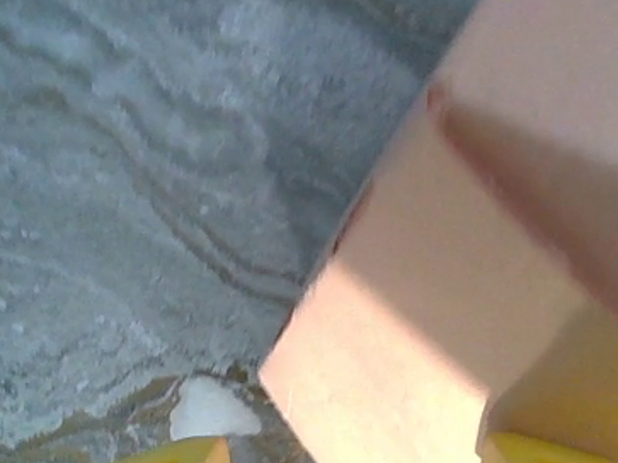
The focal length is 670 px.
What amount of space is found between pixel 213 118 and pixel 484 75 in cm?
13.2

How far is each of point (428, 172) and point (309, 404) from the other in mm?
84

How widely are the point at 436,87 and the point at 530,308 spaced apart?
2.7 centimetres

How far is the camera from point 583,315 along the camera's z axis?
0.232 ft

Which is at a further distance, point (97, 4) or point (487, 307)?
point (97, 4)

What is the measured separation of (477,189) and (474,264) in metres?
0.011

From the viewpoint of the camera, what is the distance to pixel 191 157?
0.608ft

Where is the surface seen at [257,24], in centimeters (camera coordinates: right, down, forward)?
(-1.6, -6.6, 21.2)

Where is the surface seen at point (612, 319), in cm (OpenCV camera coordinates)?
(3.2, 0.9, 6.9)

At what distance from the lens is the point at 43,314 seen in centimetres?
15.6

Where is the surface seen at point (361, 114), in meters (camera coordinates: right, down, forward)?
(0.017, -0.037, 0.214)

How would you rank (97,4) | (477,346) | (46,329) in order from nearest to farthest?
(477,346) → (46,329) → (97,4)

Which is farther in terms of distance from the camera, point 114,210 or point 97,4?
point 97,4

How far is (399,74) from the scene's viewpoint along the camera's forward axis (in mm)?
227

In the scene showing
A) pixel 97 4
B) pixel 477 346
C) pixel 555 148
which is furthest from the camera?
pixel 97 4

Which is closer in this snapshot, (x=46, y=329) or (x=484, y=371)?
(x=484, y=371)

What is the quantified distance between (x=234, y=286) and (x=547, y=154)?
0.394 ft

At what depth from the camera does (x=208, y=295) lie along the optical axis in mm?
173

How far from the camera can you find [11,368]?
15.0cm

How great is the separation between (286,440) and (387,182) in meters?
0.104

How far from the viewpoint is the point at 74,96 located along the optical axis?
179mm

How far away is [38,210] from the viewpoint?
0.540ft

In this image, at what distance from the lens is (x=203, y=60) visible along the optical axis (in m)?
0.199
